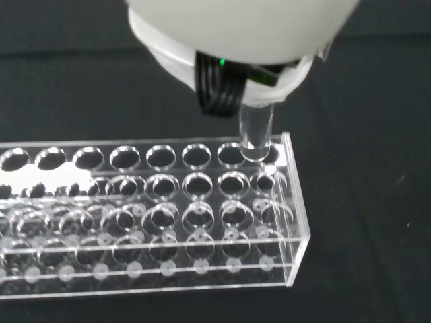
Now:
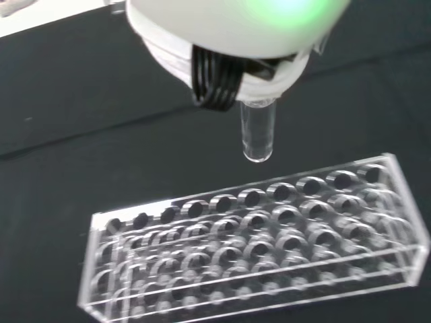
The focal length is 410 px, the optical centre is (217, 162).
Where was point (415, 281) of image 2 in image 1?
[290, 281]
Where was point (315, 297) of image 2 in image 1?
[182, 284]
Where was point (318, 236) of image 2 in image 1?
[203, 217]
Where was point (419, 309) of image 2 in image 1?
[292, 311]
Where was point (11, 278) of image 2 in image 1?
out of view
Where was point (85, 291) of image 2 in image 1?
out of view
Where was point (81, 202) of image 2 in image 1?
out of view
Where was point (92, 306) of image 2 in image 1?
out of view
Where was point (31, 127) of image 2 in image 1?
out of view
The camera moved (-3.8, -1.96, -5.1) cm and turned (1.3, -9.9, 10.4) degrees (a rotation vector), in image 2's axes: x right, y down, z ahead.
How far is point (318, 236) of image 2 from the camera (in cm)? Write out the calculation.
Match in image 1: (203, 217)
Lens distortion: small
With the camera's turn undone = (203, 217) rotated by (-1.3, 9.9, -10.4) degrees = (285, 222)
Shift in x = 285 - 318 = -33 px
Pixels from centre = 285 - 217 = 68 px
Depth = (focal length * move right - pixels from centre * move ahead) / shift = (410 * (-3.8) - 68 * (-5.1)) / (-33) = (-1558 - (-346.8)) / (-33) = -1211.2 / (-33) = 36.7 cm
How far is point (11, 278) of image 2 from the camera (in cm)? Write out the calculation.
Match in image 1: out of view, so can't triangulate
Estimated depth ~ 42.1 cm
